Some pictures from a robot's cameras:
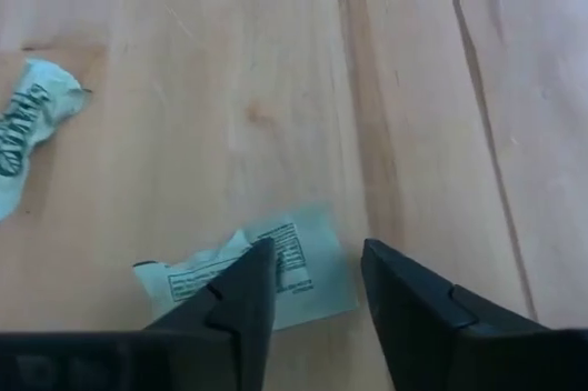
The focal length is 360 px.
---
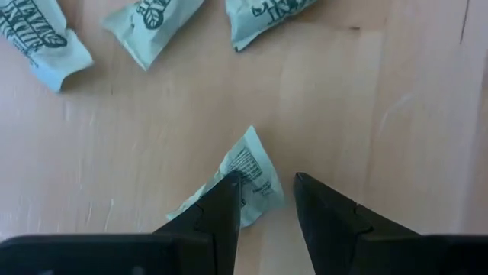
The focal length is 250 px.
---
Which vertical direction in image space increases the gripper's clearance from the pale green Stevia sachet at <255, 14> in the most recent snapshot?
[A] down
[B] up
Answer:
A
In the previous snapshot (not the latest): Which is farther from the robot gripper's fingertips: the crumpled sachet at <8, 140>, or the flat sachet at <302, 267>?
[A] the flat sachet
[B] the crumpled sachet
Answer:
B
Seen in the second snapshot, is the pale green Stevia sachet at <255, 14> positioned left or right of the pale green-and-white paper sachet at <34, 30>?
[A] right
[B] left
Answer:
A
